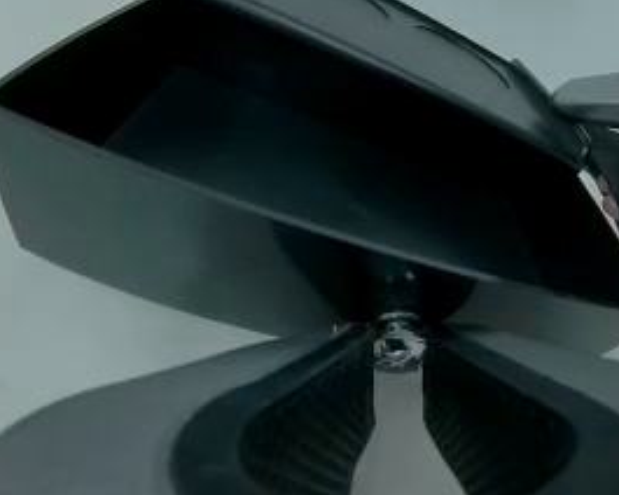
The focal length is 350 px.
**Distance of point [407, 311] from the lens? Reply in plain English.**
Along the camera's viewing axis, point [407, 311] is 0.11 m out.

**Please tell me whether point [311, 279] or point [480, 360] is farther from the camera. Reply in plain English.**
Comparing how far point [311, 279] and point [480, 360] are from the camera, the farther is point [311, 279].

**quick q: the small metal knob at pixel [395, 344] under 0.05 m from the cam? Answer yes or no.**
no

**Find the real distance, not the image one, between point [407, 311] and the small metal knob at pixel [395, 344]. Reply in plain English.**
A straight line from point [407, 311] to the small metal knob at pixel [395, 344] would be 0.01 m long.

**Point [451, 276] and point [557, 38]: which one is nearer to the camera? Reply in plain English.**
Measured from the camera, the closer of point [451, 276] and point [557, 38] is point [451, 276].

**Which lies at a shorter distance from the camera: point [599, 99] or point [608, 3]? Reply in plain English.**
Of point [599, 99] and point [608, 3], the one in front from the camera's view is point [599, 99].

**What is the distance between point [311, 279] and point [480, 360], measured point to point? Reply in plain English.**
The distance of point [311, 279] from point [480, 360] is about 0.05 m.

